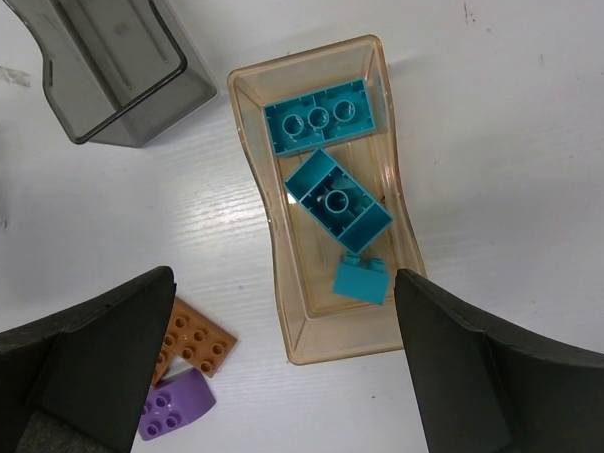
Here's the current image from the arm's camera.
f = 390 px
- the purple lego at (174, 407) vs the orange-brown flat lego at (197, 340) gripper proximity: The orange-brown flat lego
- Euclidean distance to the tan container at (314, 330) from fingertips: 11.7 centimeters
